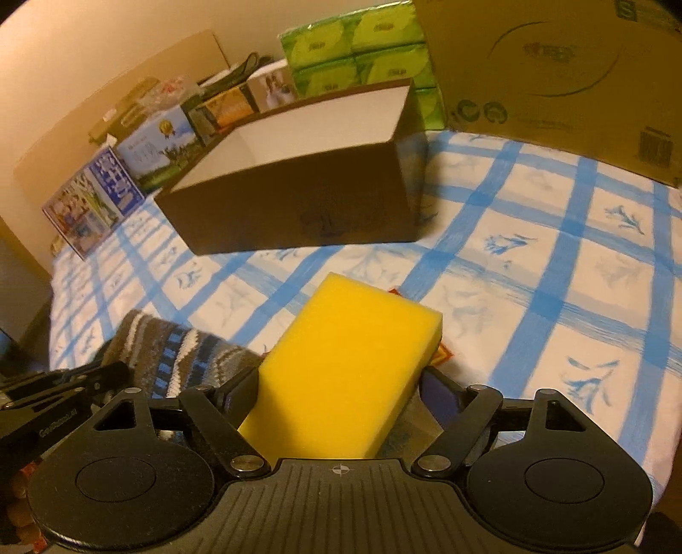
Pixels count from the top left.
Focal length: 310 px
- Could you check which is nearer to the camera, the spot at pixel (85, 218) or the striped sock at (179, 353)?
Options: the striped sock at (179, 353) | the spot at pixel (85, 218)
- the striped sock at (179, 353)
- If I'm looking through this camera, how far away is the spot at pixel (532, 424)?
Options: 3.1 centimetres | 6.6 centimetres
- 6.6 centimetres
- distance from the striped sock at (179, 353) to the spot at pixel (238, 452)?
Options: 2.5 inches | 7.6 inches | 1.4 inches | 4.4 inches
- 7.6 inches
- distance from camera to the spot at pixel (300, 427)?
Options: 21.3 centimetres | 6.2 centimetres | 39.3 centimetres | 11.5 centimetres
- 11.5 centimetres
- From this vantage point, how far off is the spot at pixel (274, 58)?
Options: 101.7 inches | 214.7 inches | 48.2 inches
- 48.2 inches
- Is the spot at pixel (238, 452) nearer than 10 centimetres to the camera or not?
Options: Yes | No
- Yes
